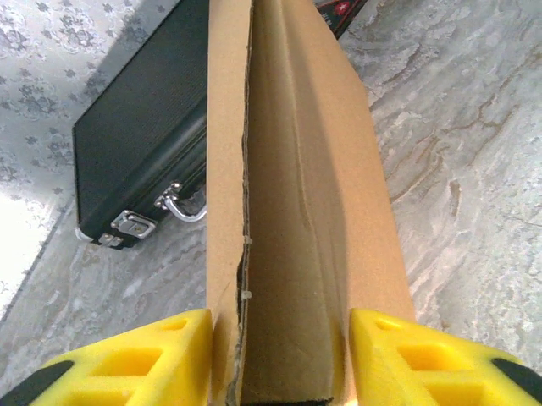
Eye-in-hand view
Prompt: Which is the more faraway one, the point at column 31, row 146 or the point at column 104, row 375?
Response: The point at column 31, row 146

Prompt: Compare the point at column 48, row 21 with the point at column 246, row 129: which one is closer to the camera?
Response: The point at column 246, row 129

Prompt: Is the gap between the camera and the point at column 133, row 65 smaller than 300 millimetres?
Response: No

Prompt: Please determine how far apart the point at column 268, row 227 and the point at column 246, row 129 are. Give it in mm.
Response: About 34 millimetres

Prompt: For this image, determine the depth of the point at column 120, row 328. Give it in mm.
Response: About 347 millimetres

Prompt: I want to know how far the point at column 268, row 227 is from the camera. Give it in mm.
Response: About 99 millimetres

